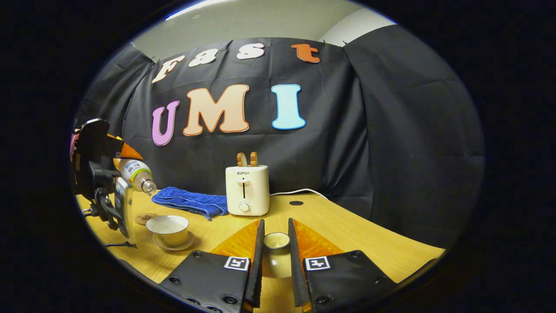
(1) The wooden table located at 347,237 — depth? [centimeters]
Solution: about 23.7 cm
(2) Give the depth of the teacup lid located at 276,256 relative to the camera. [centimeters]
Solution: about 9.5 cm
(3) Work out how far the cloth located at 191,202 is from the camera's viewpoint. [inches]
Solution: about 16.3 in
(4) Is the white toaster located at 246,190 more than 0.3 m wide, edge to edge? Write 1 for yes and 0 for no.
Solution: 0
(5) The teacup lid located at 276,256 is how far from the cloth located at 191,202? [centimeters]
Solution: about 45.1 cm
